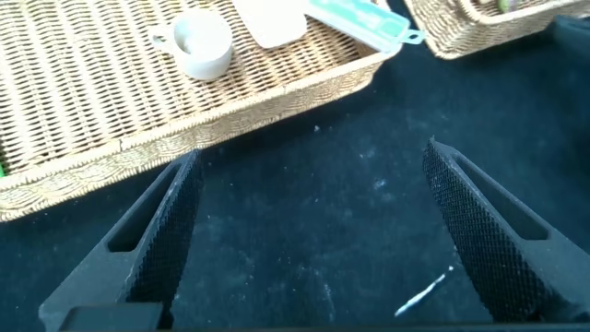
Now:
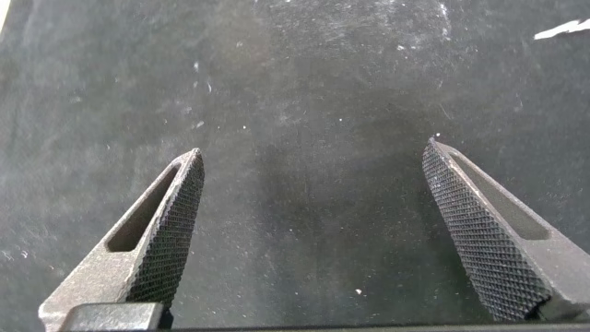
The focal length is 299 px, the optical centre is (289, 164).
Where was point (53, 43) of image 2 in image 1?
out of view
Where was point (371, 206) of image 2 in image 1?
out of view
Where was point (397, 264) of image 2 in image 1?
out of view
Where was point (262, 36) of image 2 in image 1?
out of view
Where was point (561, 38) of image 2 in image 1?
[411, 313]
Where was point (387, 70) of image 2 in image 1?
out of view
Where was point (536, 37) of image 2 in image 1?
[395, 314]
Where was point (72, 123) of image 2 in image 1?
out of view
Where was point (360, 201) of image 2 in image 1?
out of view
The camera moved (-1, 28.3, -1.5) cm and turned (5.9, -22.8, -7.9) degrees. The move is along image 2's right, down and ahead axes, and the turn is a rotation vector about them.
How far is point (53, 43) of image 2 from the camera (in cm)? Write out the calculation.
Same point in image 1: out of view, so can't triangulate
Depth by eye ≈ 29.5 cm
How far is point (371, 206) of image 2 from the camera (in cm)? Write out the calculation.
Same point in image 1: out of view, so can't triangulate
Depth by eye ≈ 19.1 cm
